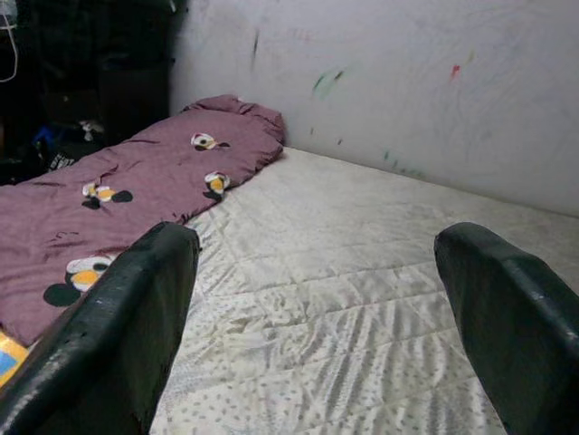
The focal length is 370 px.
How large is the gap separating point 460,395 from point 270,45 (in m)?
1.246

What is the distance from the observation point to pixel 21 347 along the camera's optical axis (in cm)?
50.6

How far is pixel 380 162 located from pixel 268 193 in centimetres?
51.8

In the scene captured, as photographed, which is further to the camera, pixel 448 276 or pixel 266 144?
pixel 266 144

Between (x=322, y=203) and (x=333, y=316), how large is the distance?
1.473 ft

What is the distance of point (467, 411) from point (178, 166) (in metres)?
0.920

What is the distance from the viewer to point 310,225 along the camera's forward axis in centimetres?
94.2

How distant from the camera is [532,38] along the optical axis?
1078 mm

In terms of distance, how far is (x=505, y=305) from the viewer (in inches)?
2.87

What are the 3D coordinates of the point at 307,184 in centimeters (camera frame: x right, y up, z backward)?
(5.4, 9.1, -116.3)

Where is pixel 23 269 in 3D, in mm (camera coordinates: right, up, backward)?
(-468, -98, -646)

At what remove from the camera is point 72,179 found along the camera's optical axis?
0.976 m

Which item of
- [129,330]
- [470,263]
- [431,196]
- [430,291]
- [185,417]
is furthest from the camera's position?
[431,196]

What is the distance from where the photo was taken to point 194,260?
0.100 metres

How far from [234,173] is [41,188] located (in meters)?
0.501

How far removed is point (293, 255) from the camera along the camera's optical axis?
82.0cm

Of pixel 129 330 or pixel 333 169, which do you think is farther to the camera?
pixel 333 169

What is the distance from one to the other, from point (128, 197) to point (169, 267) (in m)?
0.927

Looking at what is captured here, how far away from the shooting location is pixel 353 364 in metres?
0.579

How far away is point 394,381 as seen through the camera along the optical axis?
56.0 centimetres

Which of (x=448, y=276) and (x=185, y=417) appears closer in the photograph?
(x=448, y=276)

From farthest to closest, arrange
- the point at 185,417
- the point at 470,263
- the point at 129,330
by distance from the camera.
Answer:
1. the point at 185,417
2. the point at 470,263
3. the point at 129,330

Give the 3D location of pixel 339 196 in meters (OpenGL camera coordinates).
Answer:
(0.151, 0.052, -1.119)
